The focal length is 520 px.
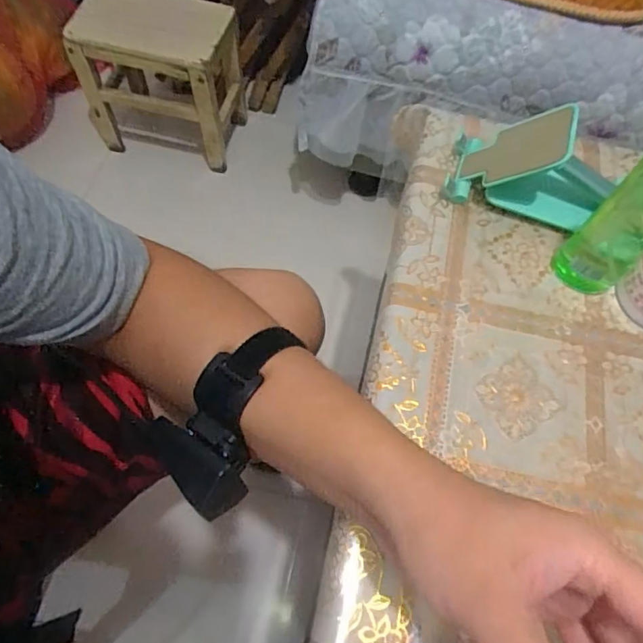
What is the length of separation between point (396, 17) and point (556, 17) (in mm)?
219

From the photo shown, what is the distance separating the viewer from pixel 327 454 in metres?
0.27

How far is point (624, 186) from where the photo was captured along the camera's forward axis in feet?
1.10

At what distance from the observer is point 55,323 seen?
31.0 centimetres

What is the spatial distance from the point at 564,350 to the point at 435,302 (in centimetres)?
9.9

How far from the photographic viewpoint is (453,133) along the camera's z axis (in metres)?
0.46

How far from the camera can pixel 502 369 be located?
0.37 m

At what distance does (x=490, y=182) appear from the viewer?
0.41 metres

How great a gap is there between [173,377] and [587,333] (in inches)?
11.81

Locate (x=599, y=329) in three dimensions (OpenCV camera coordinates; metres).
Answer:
(0.210, 0.006, 0.393)

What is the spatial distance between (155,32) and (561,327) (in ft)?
2.68

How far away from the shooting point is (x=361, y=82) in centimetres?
78.3

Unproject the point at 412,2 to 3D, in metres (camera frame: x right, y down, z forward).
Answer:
(0.124, -0.437, 0.700)

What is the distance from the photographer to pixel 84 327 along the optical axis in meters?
0.32

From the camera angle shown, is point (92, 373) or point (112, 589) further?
point (112, 589)

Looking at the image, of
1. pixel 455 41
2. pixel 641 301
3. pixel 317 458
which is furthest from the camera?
pixel 455 41

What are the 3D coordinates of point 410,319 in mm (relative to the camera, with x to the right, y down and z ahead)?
(67, -2, 388)

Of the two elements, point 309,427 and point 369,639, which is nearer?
point 309,427

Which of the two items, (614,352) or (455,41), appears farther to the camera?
(455,41)

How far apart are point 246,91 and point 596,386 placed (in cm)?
99.3

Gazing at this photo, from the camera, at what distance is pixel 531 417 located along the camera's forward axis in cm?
35.9

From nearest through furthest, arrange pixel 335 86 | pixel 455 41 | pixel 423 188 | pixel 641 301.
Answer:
pixel 641 301 → pixel 423 188 → pixel 455 41 → pixel 335 86

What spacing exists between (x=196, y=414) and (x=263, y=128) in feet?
3.16
